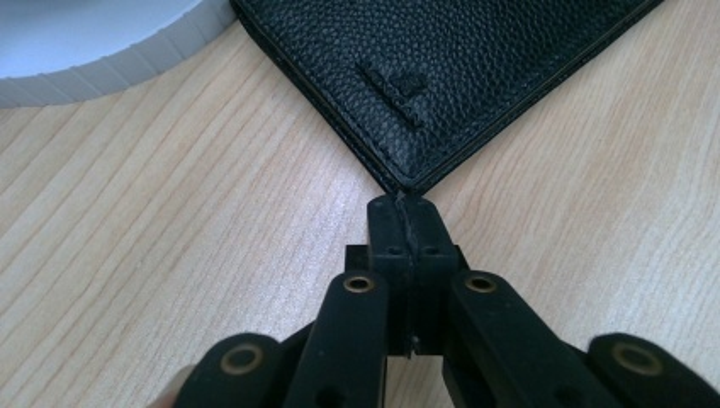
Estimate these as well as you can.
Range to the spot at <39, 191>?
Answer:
approximately 12.1cm
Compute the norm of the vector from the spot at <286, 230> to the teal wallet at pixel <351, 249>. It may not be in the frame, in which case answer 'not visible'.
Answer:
not visible
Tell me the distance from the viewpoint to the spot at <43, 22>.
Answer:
approximately 12.4cm
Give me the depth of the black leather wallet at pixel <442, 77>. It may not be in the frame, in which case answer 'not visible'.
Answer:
approximately 11.2cm
